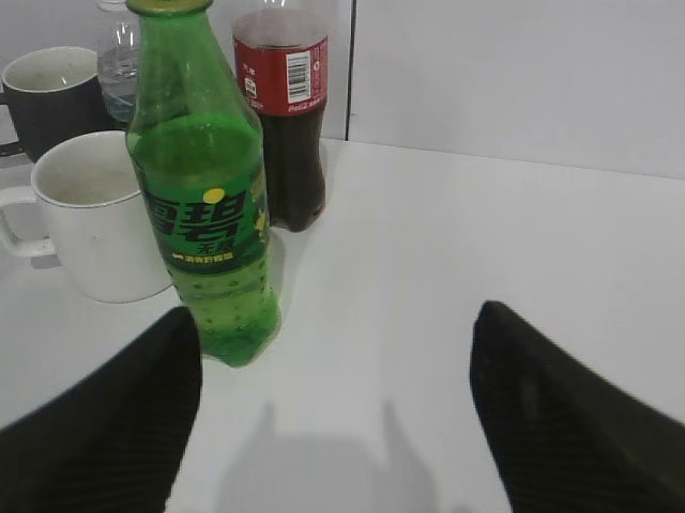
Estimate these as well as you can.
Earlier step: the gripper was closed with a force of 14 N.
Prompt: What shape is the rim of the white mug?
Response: Round

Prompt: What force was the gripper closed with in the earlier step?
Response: 14 N

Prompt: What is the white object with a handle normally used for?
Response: Holding drinks

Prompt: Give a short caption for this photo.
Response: Bottles and mugs on a white table

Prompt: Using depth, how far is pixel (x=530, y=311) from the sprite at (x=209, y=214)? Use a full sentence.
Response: Going straight from pixel (x=530, y=311) to the sprite at (x=209, y=214) covers 9.5 inches.

